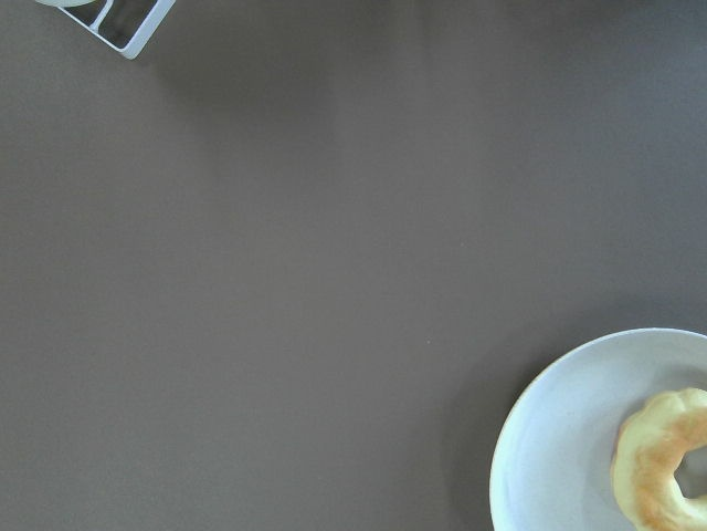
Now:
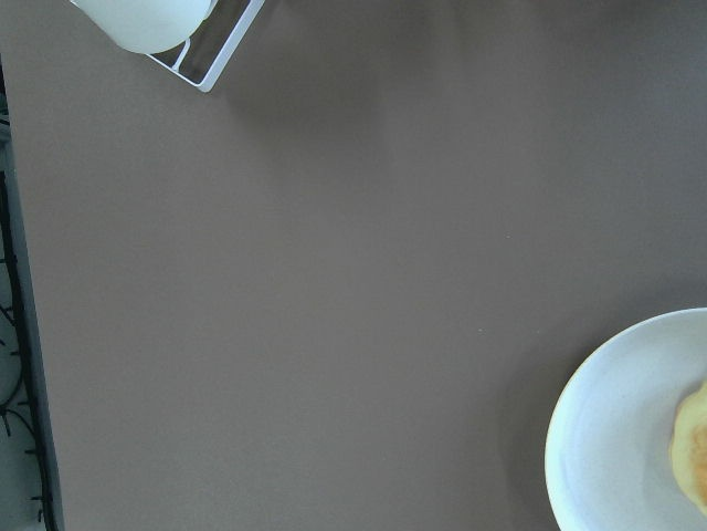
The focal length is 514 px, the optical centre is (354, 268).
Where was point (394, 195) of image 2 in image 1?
[344, 192]
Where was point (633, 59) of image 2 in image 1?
[598, 65]
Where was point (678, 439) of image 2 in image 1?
[621, 459]
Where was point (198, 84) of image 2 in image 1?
[121, 49]
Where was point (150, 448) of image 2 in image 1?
[52, 466]
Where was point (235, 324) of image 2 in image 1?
[157, 328]
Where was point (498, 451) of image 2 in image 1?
[441, 469]
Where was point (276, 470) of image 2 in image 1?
[200, 490]
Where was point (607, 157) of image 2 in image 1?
[566, 166]
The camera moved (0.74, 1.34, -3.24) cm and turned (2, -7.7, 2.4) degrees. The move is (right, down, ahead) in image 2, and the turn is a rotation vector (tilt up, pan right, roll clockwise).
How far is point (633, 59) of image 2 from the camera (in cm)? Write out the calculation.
Same point in image 1: (598, 65)
Lens distortion: small
Without the rotation = (598, 65) rotated by (-2, 7.7, -2.4) degrees = (675, 59)
Parallax in x = 675 − 633 = 42 px
Pixels from centre = 675 − 354 = 321 px
Depth = (focal length × move right − pixels from centre × move ahead) ÷ parallax = (514 × 0.74 − 321 × (-3.24)) ÷ 42 = (380.36 − (-1040.04)) ÷ 42 = 1420.4 ÷ 42 = 33.8 cm
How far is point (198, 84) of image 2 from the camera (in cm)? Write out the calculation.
Same point in image 1: (121, 49)
Lens distortion: small
Without the rotation = (121, 49) rotated by (-2, 7.7, -2.4) degrees = (195, 88)
Parallax in y = 88 − 84 = 4 px, too small to triangulate
Estimated depth ≈ 37.6 cm
